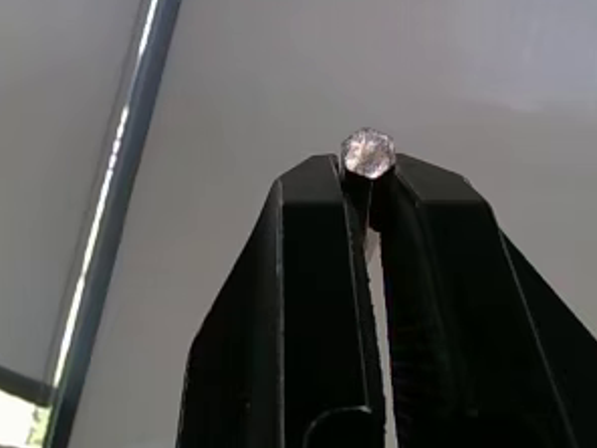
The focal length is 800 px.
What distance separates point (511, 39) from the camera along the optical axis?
0.690m

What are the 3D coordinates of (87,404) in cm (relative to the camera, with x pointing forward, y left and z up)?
(83.6, 21.8, -18.6)

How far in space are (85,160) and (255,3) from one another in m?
0.241

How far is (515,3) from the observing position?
689mm

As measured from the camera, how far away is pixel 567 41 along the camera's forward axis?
67.3 centimetres

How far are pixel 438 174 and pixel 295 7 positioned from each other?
0.705 m

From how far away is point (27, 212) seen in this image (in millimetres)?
840

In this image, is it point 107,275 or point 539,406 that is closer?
point 539,406

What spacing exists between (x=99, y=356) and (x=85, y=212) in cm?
14.9

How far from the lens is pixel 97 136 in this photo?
0.820 meters

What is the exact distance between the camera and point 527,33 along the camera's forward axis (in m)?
0.685

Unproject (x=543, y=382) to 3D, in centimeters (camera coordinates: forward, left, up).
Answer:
(6.6, -1.9, -1.2)

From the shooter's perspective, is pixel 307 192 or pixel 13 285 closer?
pixel 307 192

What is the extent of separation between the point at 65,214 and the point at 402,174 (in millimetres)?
783

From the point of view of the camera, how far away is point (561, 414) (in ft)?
0.213

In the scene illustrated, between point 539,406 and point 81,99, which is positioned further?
point 81,99

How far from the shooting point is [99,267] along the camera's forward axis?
32.44 inches

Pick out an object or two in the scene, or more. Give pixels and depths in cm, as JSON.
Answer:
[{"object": "loose hex key", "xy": [368, 154], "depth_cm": 9.5}]
